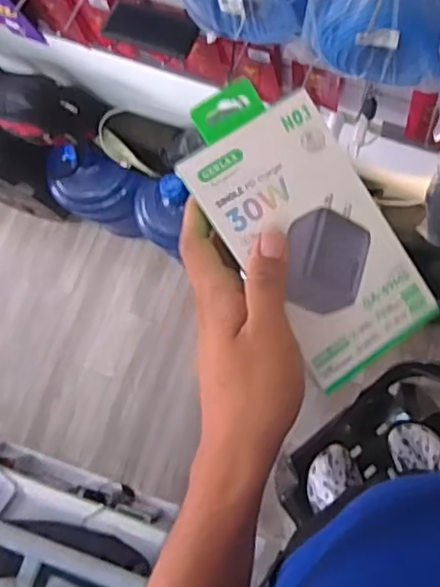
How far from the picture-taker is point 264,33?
29.68 inches

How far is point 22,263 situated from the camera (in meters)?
1.982

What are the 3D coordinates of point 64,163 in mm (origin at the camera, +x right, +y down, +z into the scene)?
(-374, -330, 1563)

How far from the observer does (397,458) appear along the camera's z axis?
1348 mm

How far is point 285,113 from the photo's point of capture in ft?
1.180

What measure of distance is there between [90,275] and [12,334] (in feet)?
0.907

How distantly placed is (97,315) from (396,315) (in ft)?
5.383

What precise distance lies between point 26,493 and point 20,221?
2.619ft

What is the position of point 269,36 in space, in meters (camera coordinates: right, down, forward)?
(0.063, -0.334, 0.755)

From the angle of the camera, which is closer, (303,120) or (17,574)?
(303,120)

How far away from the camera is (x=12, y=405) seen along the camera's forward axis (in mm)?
1960

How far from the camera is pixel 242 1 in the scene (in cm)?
70.2

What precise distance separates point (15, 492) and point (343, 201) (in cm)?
140.2

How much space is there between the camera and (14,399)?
196.0cm

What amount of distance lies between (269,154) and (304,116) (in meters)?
0.032

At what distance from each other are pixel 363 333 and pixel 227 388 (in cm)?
9.2

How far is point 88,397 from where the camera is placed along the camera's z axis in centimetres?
192.0

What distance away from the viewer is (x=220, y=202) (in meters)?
0.364

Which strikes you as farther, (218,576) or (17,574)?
(17,574)

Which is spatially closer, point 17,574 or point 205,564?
point 205,564

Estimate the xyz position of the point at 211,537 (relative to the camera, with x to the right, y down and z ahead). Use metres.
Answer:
(-0.001, 0.126, 0.365)
